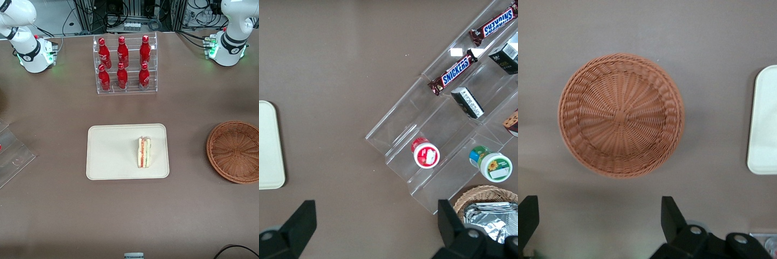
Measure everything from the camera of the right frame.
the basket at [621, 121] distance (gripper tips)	373 millimetres
